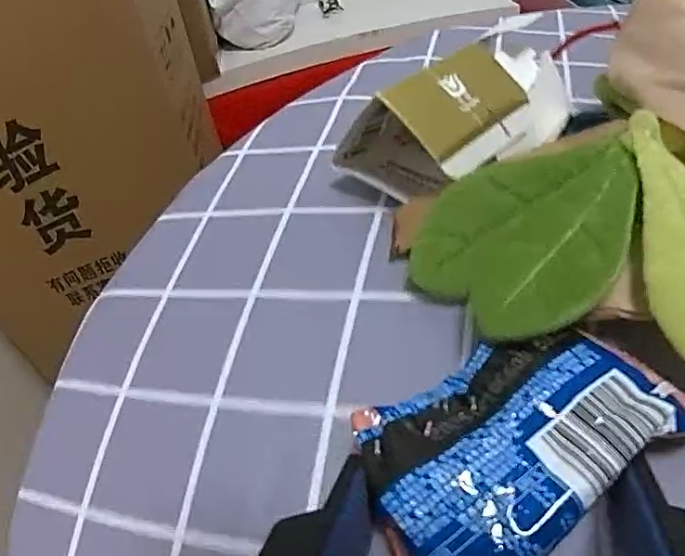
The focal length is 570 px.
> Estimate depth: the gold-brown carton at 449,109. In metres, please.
0.164
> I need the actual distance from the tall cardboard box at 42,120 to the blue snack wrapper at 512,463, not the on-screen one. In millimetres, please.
756
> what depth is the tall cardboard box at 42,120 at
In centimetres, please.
66.5
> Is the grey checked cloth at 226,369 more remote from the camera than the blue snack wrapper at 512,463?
yes
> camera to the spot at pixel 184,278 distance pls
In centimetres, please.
19.0
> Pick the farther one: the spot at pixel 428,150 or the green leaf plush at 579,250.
spot at pixel 428,150
